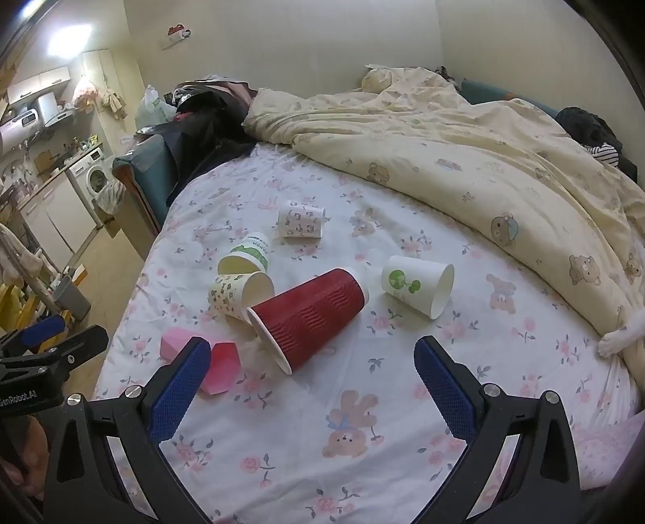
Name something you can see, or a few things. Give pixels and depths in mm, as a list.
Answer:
- cream bear-print duvet (463,161): 417 mm
- pink cup (219,362): 253 mm
- red ribbed cup (310,312): 252 mm

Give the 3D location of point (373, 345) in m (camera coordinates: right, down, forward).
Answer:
(0.073, 0.092, 0.282)

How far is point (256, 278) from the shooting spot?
1.006ft

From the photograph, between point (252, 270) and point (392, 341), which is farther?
point (252, 270)

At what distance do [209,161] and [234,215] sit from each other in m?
0.457

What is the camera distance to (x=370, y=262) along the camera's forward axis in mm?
381

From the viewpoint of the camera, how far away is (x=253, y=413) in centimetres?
24.0

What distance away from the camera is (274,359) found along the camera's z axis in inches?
11.34

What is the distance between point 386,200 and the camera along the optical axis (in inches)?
18.49

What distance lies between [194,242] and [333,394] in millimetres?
404

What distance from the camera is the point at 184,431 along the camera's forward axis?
21.7cm

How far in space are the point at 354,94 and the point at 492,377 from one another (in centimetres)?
131.8

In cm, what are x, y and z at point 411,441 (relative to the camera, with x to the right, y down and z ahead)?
(9.7, 17.1, 18.6)

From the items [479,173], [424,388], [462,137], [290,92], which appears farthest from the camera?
[290,92]

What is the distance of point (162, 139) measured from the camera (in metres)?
0.555

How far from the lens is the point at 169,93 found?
103.7 cm

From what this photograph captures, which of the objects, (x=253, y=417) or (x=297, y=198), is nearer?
(x=253, y=417)

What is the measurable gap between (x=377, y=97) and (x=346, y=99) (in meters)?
0.167
